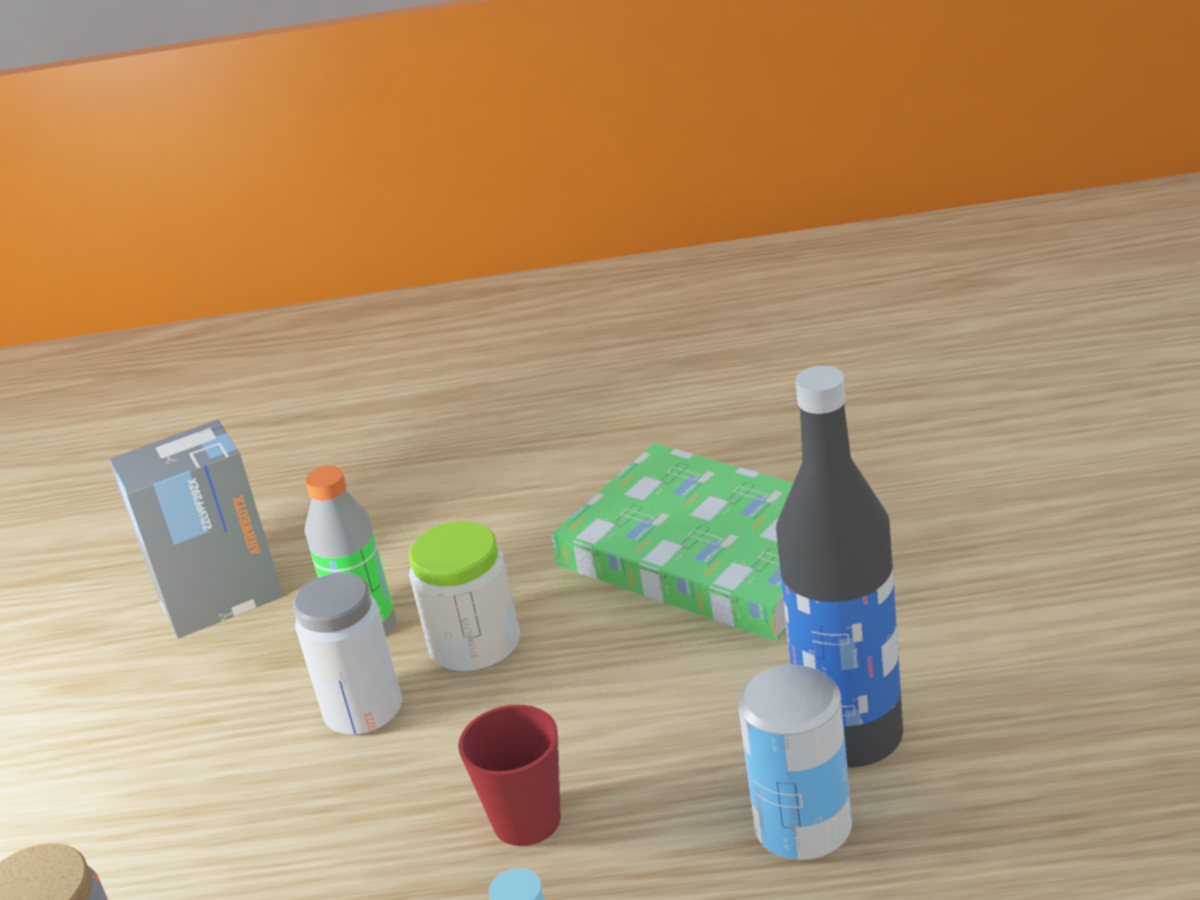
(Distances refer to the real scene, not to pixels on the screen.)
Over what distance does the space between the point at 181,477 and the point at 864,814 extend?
606 mm

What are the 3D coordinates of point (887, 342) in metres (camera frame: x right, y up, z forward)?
(0.283, 0.106, 1.716)

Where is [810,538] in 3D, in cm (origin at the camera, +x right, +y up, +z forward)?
(13.7, -5.8, 113.8)

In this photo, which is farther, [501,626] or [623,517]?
[623,517]

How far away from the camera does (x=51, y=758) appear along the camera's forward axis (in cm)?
137.1

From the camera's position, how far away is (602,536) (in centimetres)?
145.5

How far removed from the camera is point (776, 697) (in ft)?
3.699

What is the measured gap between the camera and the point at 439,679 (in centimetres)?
138.3

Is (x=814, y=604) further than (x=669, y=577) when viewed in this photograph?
No

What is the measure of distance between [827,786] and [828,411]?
246mm

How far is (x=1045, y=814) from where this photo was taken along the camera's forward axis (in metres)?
1.174

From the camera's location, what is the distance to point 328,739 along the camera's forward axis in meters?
1.342

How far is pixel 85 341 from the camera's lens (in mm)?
1970

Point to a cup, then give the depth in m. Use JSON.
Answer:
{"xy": [522, 791], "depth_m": 1.180}

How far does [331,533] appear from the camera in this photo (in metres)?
1.376

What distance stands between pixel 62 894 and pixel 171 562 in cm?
39.4

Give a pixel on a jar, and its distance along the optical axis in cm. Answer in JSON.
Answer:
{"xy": [347, 653], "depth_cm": 129.2}

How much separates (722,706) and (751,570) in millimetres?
128

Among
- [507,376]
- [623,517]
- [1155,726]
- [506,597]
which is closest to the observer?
[1155,726]
